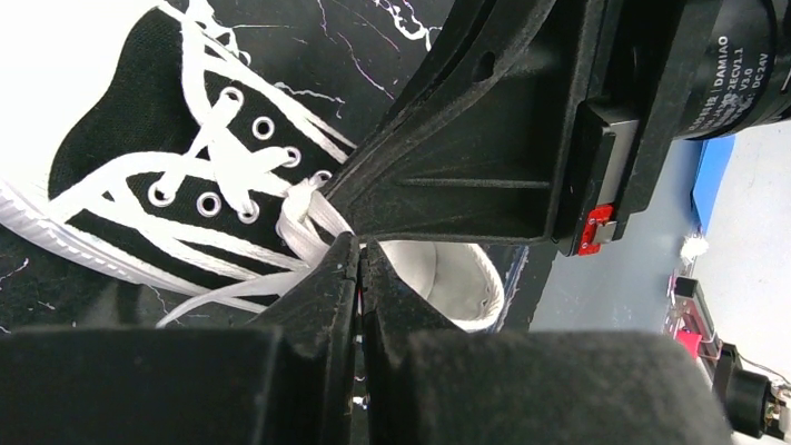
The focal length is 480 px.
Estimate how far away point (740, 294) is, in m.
1.94
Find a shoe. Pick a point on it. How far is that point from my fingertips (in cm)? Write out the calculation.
Where the fingertips would meet: at (357, 242), depth: about 14.9 cm
Shoe: at (97, 119), depth: about 15.1 cm
Forward = object depth - fingertip depth = 15.1 - 14.9 = 0.2 cm
Right of the fingertips: about -8.2 cm
Down from the fingertips: about -3.8 cm
Distance = sqrt(forward^2 + right^2 + down^2) = sqrt(0.2^2 + (-8.2)^2 + (-3.8)^2) = 9.0 cm
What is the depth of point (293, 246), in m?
0.17
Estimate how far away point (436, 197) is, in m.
0.16
